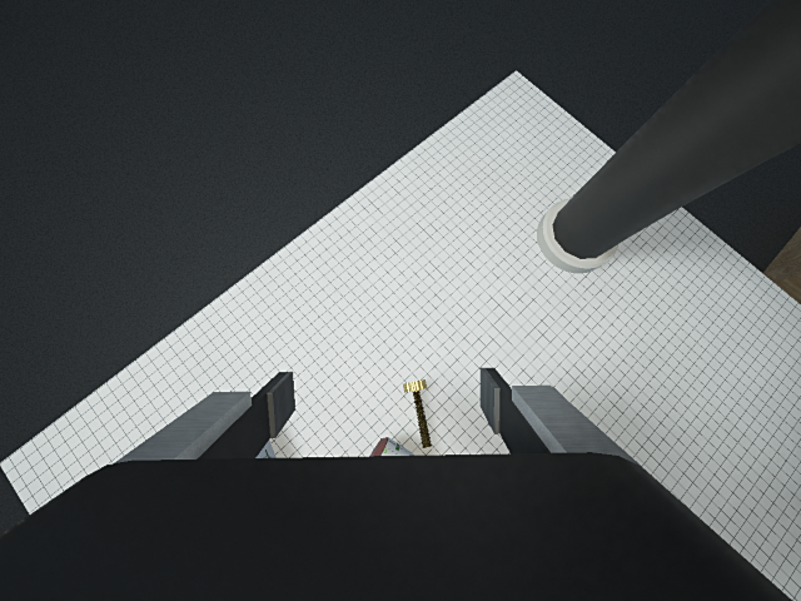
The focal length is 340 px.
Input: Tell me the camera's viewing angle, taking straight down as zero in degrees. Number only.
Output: 16
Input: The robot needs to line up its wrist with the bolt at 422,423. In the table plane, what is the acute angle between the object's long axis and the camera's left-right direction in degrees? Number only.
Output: 79
